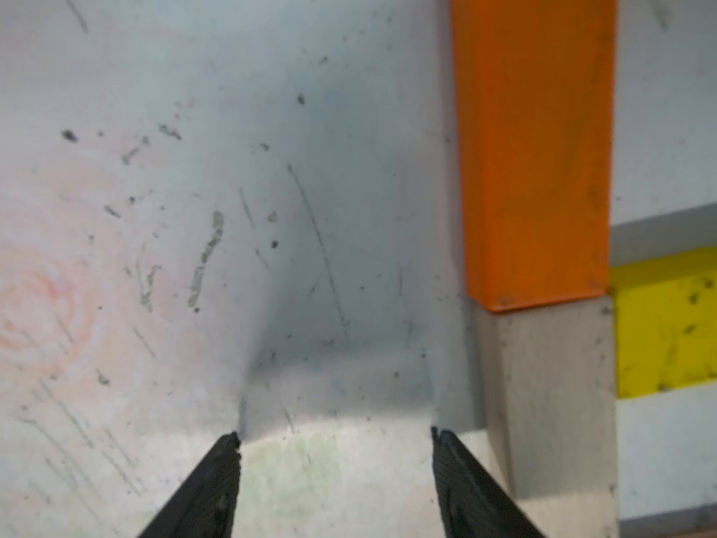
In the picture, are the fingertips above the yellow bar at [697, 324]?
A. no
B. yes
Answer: A
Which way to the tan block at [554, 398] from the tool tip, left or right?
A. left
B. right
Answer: B
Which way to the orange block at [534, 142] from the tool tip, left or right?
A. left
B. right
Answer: B
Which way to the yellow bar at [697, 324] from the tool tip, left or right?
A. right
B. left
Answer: A
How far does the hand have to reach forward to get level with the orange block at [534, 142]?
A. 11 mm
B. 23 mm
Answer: A
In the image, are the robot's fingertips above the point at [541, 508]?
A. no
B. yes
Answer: B
